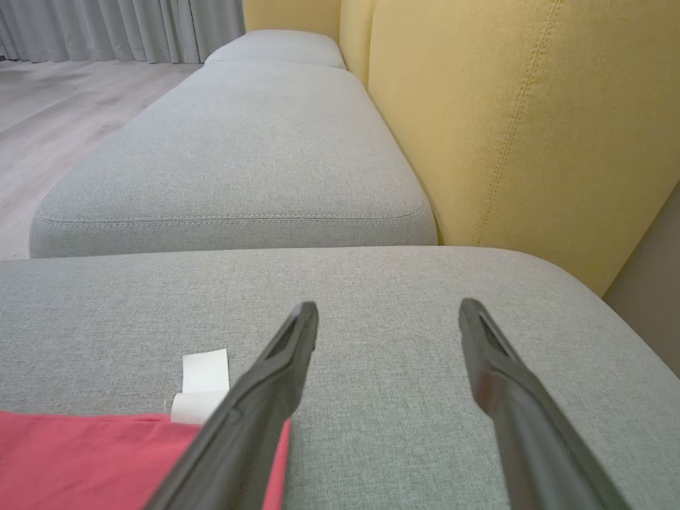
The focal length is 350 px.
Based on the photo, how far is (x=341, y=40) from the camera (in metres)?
2.143

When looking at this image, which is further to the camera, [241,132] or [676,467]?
[241,132]

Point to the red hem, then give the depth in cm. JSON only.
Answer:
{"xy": [71, 453], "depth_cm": 17.7}

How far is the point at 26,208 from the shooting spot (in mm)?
1143

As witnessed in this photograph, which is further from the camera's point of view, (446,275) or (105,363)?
(446,275)

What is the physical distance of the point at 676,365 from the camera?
44.7 cm

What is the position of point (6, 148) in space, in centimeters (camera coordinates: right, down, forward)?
(-133.1, -42.5, 153.6)

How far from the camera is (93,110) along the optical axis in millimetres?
1969

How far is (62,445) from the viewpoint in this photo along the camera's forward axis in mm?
180

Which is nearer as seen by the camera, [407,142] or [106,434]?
[106,434]

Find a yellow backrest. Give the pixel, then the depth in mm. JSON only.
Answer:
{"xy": [531, 127], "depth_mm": 391}

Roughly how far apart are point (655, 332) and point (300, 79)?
1.032 metres

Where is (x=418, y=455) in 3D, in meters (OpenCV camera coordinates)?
(0.042, 0.110, 0.178)

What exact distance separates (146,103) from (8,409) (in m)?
2.289

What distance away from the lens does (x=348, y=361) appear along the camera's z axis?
0.230 meters

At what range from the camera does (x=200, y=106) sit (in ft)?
2.449

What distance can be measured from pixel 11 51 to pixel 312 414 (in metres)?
4.050

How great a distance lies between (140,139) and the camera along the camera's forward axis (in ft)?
2.008

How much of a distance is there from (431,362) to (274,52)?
5.534 feet
